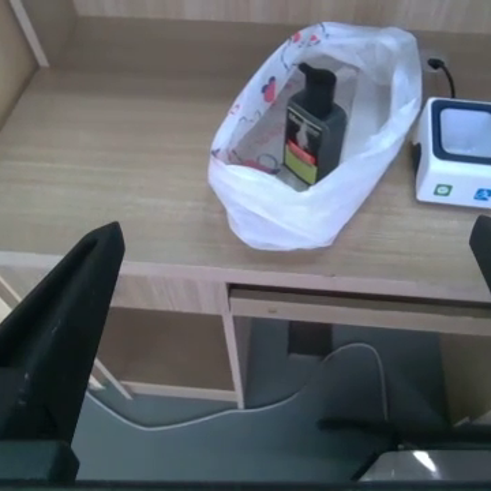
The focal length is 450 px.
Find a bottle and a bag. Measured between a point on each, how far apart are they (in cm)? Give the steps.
Bottle: at (315, 115), depth ≈ 45.3 cm
Bag: at (285, 218), depth ≈ 42.7 cm
Offset in the image plane ≈ 11.2 cm
Depth offset = 45.3 − 42.7 = 2.6 cm
Straight-line distance = √(offset in the image plane² + depth offset²) = √(11.2² + 2.6²) = 11.5 cm
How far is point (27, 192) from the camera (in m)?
0.520
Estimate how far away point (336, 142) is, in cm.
47.4
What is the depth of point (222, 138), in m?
0.434
